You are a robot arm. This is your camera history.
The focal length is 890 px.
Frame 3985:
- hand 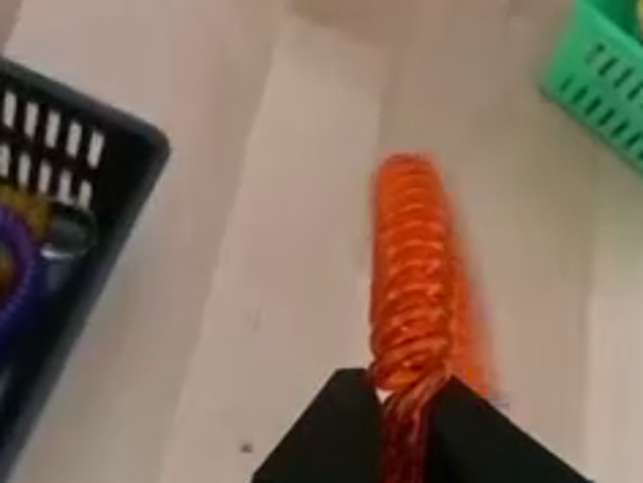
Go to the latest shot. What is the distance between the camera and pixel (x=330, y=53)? About 0.356 meters.
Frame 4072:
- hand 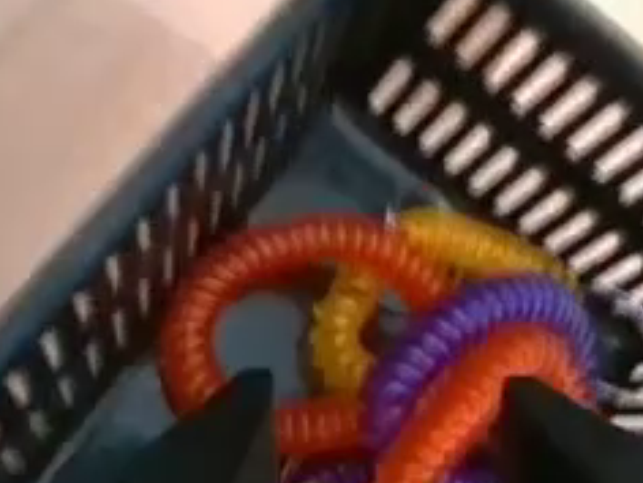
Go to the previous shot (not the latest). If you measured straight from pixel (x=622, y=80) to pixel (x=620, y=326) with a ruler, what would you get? About 0.095 meters.
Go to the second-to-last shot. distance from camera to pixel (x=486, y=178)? About 0.354 meters.
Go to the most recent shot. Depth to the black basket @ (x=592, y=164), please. About 0.171 meters.
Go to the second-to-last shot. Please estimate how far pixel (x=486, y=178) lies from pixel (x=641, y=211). About 0.071 meters.
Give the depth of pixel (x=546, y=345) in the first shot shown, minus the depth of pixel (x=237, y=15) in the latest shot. 0.134 meters.
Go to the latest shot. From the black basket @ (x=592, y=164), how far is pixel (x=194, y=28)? About 0.087 meters.
